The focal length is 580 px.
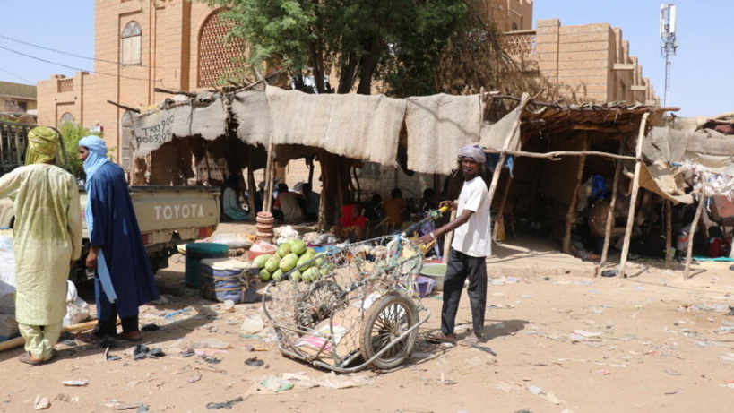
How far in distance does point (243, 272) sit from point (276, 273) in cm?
117

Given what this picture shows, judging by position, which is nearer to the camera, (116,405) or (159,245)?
(116,405)

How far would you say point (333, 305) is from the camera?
406 centimetres

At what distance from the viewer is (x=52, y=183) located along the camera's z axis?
14.4ft

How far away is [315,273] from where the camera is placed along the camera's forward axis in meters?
4.81

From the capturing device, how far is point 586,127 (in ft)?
34.2

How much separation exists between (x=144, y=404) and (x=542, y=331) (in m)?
3.86

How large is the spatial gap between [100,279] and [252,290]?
2.22 metres

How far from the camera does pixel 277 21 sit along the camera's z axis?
12.4 metres

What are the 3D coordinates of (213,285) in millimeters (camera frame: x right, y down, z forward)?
(-1760, 906, 6676)

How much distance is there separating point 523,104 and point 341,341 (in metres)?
5.66

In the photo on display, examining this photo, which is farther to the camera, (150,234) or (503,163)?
(503,163)

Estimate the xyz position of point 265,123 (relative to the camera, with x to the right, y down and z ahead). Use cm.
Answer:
(-173, -142, 993)

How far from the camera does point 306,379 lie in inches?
164

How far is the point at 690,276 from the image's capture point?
10.1 metres

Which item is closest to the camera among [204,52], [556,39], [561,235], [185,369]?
[185,369]

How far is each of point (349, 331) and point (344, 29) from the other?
9661mm

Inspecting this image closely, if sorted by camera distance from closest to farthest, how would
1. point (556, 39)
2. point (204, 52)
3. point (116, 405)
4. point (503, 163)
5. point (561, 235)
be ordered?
point (116, 405)
point (503, 163)
point (561, 235)
point (556, 39)
point (204, 52)

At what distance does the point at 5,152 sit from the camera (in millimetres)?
7387

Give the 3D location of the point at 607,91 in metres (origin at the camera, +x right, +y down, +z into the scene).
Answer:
(5.73, -2.74, 13.88)

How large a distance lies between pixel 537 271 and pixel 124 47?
827 inches

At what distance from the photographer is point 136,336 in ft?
16.5

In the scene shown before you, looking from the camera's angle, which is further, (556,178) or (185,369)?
(556,178)
